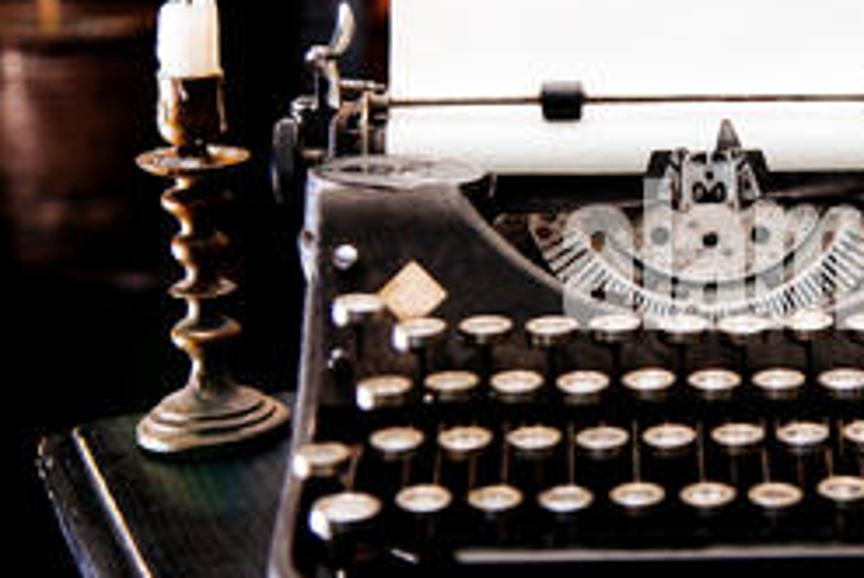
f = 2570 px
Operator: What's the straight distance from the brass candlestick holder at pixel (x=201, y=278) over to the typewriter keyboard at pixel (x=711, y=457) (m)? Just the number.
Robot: 0.241
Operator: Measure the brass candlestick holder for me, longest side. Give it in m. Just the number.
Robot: 0.147
